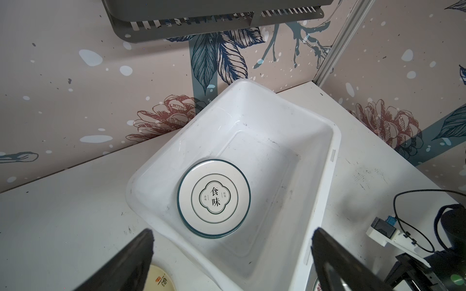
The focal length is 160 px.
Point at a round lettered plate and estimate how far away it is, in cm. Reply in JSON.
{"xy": [214, 191], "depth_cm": 42.1}
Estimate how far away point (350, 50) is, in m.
0.685
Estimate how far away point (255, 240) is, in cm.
38.6
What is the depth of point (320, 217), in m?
0.291
